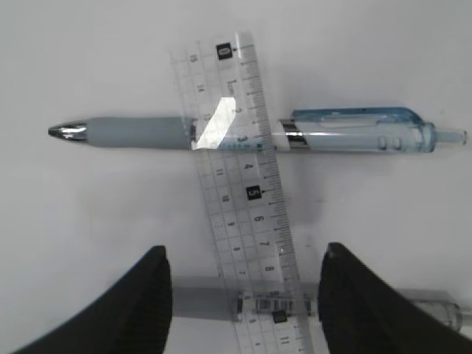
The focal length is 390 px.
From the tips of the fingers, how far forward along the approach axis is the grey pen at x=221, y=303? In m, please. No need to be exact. 0.02 m
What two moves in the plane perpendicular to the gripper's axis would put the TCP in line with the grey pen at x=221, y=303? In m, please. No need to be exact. Left: 0.01 m / down: 0.04 m
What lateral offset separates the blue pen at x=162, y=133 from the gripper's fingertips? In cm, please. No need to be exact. Left: 3 cm
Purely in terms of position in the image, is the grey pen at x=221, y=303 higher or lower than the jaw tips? Lower
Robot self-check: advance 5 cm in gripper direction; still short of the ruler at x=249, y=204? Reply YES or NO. NO
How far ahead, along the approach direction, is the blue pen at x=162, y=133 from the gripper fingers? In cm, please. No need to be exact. 3 cm
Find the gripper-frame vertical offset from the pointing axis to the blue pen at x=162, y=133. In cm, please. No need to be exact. Up: 3 cm
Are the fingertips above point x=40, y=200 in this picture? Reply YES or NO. NO
